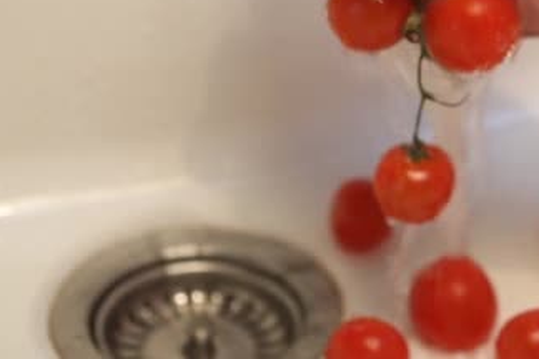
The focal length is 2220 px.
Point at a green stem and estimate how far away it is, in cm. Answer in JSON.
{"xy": [421, 102], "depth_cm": 66.4}
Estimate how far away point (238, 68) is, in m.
0.76
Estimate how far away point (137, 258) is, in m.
0.73
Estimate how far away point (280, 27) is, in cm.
75.7
